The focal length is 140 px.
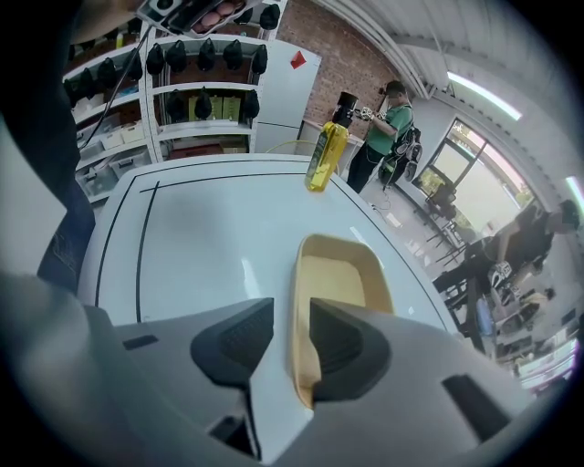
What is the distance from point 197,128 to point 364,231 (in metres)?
1.58

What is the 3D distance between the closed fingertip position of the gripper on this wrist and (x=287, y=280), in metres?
0.06

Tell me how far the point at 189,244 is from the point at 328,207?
0.26 meters

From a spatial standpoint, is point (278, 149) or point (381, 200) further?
point (381, 200)

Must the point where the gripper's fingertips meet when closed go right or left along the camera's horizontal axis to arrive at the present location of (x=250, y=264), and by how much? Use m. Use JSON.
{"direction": "left", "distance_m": 0.044}

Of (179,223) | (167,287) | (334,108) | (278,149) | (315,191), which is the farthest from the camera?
(334,108)

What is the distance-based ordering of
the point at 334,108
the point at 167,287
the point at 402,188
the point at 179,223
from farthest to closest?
the point at 402,188 > the point at 334,108 > the point at 179,223 > the point at 167,287

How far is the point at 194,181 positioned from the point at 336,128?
289 millimetres

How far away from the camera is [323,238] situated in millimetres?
151

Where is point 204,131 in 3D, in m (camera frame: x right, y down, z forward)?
(-0.788, -0.910, 0.979)

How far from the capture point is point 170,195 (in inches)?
7.86

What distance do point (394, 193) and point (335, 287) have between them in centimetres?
373.0

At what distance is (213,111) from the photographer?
102.4cm

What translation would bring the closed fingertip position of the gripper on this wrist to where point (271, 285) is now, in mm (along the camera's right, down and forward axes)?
(-17, 12, 53)

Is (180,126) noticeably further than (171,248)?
Yes

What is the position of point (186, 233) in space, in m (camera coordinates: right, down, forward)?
(-0.148, 0.004, 0.168)

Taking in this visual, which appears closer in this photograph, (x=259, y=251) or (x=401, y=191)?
(x=259, y=251)

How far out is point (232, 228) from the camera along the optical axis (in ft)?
0.64

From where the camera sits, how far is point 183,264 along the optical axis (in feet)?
0.47

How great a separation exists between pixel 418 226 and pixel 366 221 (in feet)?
9.81

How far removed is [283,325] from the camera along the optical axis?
0.13 metres

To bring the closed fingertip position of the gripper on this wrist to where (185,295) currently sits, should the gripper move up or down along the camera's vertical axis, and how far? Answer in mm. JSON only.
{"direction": "down", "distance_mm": 19}

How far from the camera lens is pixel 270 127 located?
1243 millimetres

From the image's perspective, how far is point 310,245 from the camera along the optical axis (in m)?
0.15

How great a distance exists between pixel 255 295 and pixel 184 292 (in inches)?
3.20

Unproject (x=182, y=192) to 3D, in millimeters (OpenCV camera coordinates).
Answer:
(-199, -70, 211)

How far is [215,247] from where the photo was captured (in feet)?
0.56
